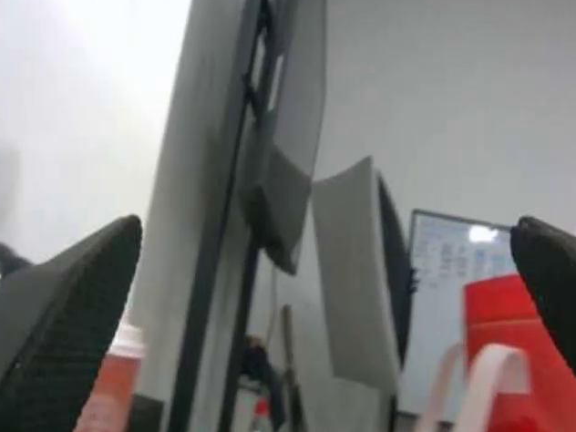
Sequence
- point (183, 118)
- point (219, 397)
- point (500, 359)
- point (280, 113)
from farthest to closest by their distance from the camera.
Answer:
1. point (219, 397)
2. point (183, 118)
3. point (280, 113)
4. point (500, 359)

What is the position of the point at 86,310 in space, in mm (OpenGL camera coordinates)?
(-42, -15, -92)

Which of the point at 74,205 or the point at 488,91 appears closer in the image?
the point at 74,205

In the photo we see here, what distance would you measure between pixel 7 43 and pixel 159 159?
0.386m

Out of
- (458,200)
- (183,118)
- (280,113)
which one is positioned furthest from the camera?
(458,200)

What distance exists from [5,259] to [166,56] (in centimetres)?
40.0

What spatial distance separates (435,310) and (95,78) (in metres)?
2.093

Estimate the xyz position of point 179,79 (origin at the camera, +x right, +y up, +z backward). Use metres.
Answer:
(-0.218, 0.205, -0.891)

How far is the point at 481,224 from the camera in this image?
8.266ft

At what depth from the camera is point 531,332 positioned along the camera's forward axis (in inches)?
11.50

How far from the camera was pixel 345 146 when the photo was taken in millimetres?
2805

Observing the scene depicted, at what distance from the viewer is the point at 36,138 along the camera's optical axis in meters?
0.883

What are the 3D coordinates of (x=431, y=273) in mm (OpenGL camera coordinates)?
(814, -246, -2507)

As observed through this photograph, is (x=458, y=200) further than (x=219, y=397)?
Yes

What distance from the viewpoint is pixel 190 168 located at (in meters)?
1.021

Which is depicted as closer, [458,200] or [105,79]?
[105,79]

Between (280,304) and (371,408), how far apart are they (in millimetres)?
753

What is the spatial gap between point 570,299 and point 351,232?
5.439 ft

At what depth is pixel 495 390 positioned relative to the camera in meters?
0.295

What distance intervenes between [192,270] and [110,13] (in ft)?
1.580

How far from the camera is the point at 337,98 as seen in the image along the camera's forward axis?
9.427 ft

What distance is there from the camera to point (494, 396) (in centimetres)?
29.9

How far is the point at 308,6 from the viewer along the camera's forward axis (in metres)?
0.931
